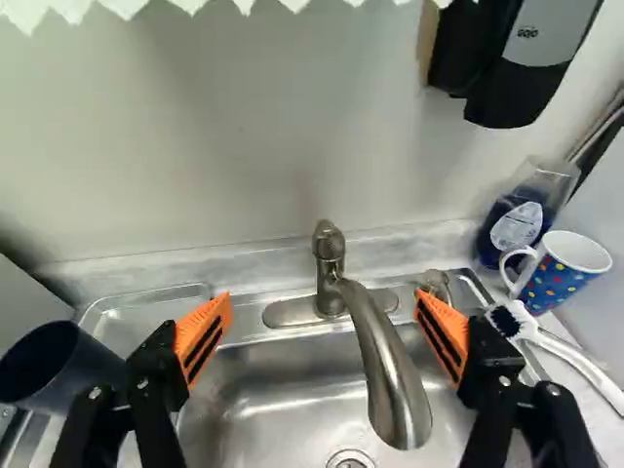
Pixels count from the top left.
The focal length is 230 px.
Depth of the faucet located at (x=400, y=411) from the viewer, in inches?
about 7 in
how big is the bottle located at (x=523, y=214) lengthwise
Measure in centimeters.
about 21 cm
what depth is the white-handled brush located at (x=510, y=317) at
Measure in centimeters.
about 37 cm
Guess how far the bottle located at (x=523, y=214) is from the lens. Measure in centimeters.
about 37 cm
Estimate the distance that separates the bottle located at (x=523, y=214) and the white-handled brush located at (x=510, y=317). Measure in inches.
about 7 in
